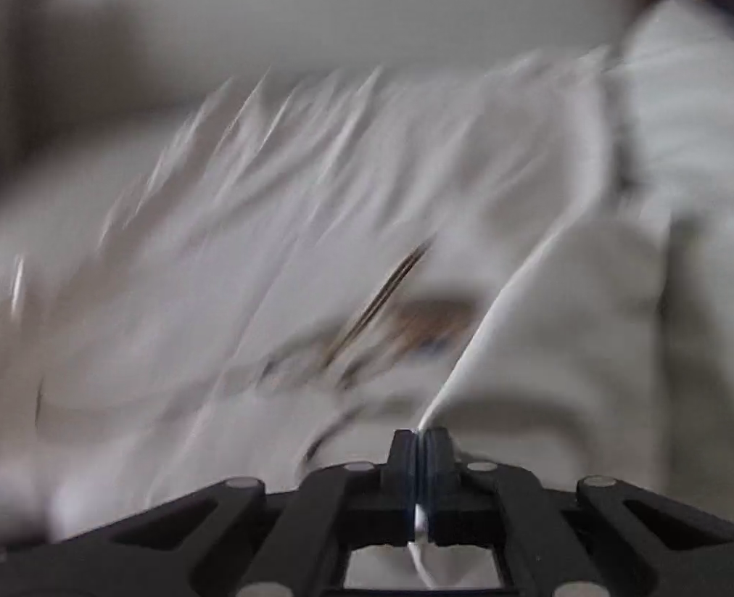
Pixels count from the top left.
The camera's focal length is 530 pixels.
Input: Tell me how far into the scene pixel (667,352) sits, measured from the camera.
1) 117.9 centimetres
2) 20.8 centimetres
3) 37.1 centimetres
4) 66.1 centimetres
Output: 2
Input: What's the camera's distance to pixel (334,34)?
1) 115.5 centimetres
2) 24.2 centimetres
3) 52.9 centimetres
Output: 3
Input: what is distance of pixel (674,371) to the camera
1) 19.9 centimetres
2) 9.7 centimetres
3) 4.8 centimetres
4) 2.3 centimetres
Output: 1
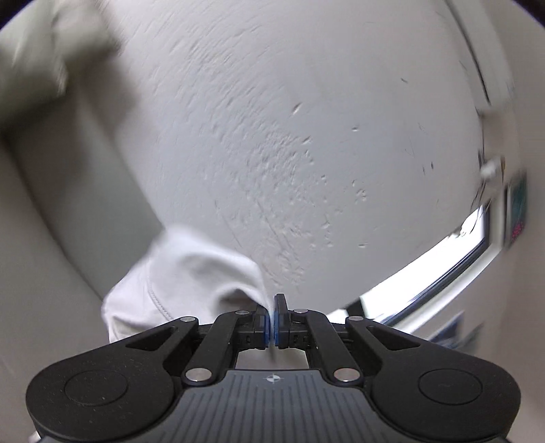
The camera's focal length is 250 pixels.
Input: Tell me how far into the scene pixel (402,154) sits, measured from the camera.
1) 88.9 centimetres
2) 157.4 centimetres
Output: 1
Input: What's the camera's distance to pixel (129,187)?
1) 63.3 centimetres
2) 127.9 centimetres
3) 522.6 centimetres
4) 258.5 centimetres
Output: 1
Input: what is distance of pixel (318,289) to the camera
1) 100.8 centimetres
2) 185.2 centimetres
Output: 1
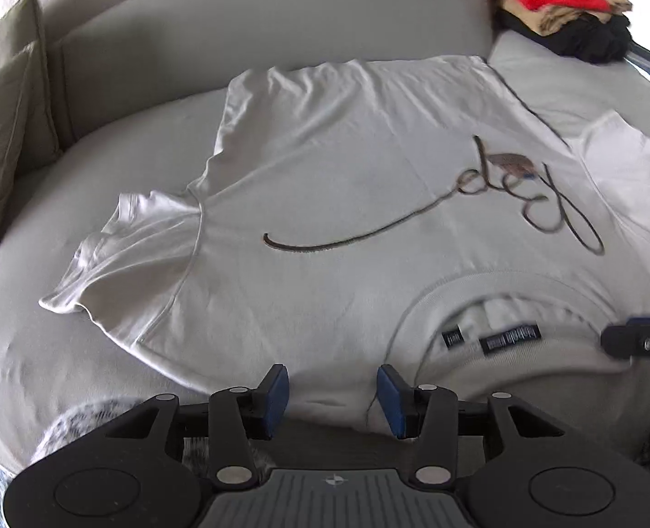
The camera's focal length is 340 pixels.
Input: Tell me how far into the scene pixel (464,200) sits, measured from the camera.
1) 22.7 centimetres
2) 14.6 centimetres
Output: 1
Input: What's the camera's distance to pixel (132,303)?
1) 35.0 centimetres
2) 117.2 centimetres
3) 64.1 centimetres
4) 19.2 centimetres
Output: 4
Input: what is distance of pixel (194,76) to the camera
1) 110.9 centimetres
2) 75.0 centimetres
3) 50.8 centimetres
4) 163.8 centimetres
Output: 3
